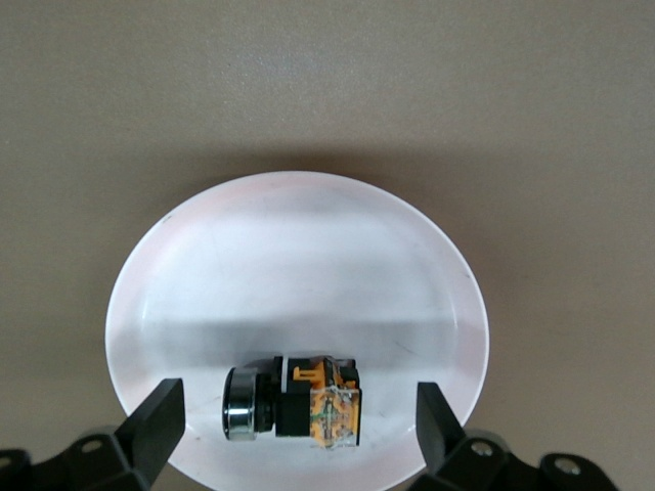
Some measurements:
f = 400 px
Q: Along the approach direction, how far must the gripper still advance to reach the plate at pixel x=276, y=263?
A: 38mm.
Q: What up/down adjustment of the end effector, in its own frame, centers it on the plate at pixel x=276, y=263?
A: 48mm up.
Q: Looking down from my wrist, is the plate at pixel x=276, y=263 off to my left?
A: Yep.
